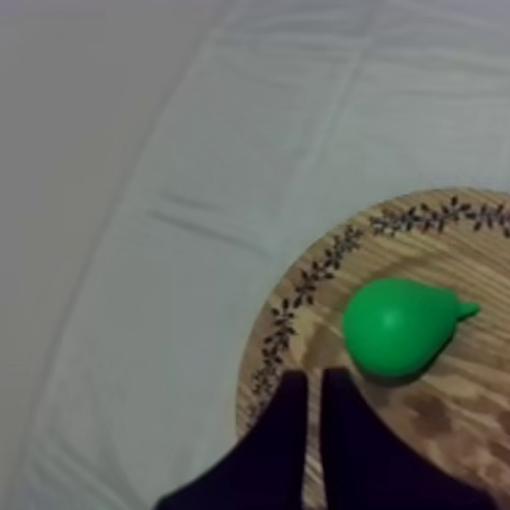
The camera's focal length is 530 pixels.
Q: In this image, is the pear narrower than 10 cm? True or false?
A: True.
Q: From the camera, how far is the pear in cm?
A: Estimated at 35.0 cm.
